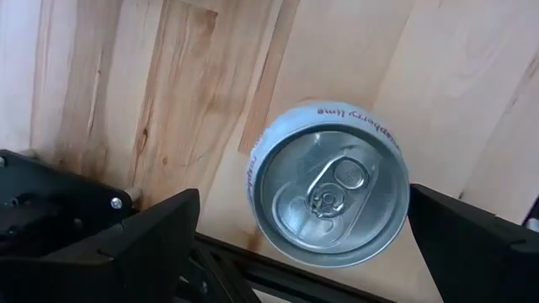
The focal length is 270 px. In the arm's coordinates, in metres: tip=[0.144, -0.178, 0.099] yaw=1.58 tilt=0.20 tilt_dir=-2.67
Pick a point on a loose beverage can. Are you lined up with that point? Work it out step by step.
Loose beverage can: at (332, 195)
Where the gripper would land: (296, 201)
Gap right in the picture ≈ 0.012 m
Gap up in the picture ≈ 0.007 m
Picture right, in the arm's axes = (cos(yaw), sin(yaw)) = (cos(1.58), sin(1.58)) = (-0.009, 1.000)
Picture up, in the arm's axes = (-sin(yaw), cos(yaw)) = (-1.000, -0.009)
Move = gap right · picture right + gap up · picture up = 0.012 · (-0.009, 1.000) + 0.007 · (-1.000, -0.009) = (-0.007, 0.012) m
Goal = tip + move = (0.144, -0.178) + (-0.007, 0.012) = (0.137, -0.166) m
Length of the move = √((-0.007)² + 0.012²) = 0.014 m
Lined up (within 0.02 m)? 0.014 < 0.02, so yes
